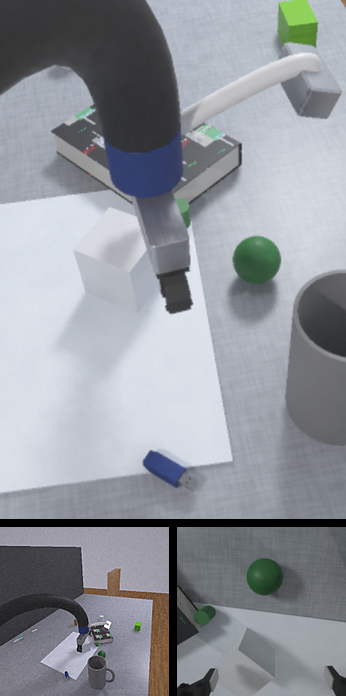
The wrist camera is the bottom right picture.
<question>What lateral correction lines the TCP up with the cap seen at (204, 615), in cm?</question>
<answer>left: 8.4</answer>
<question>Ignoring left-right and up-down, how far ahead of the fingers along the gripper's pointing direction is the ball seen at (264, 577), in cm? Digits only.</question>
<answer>3.4</answer>
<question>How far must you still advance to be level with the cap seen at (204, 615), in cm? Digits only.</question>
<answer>5.5</answer>
